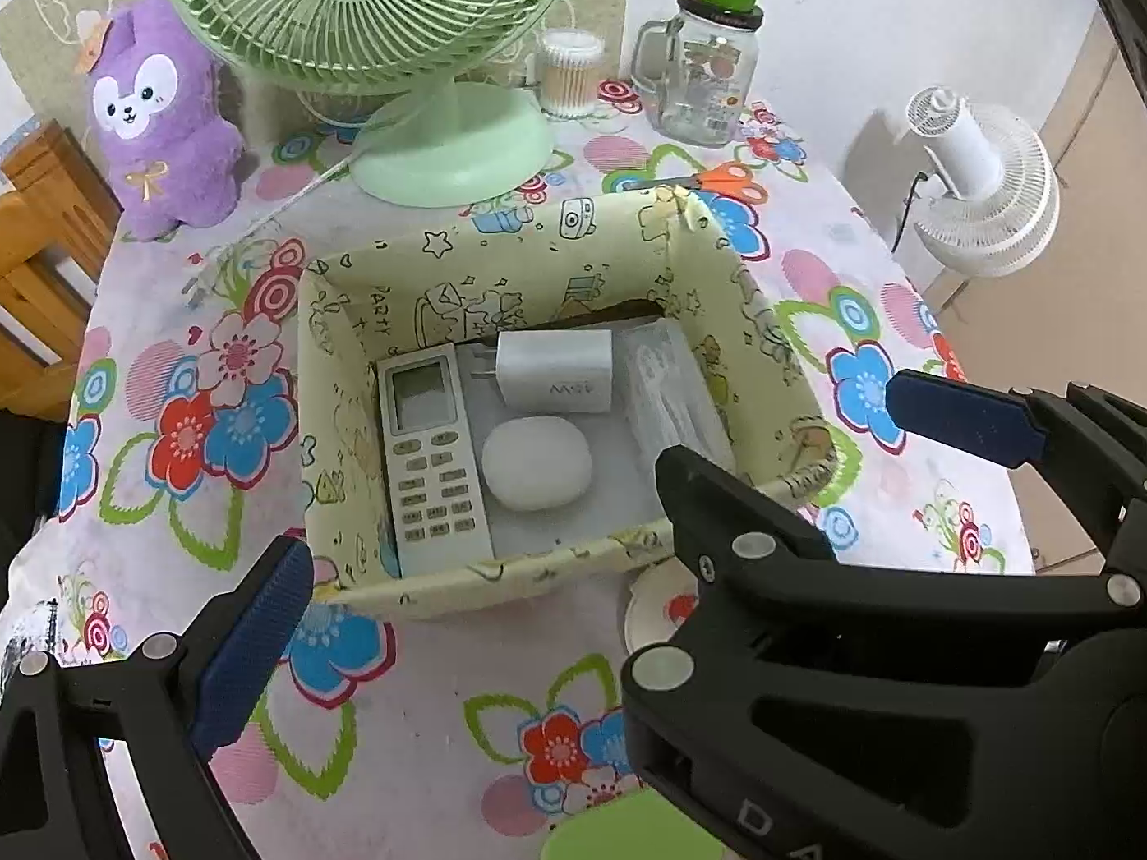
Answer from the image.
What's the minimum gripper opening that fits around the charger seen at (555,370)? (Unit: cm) Roughly 5.6 cm
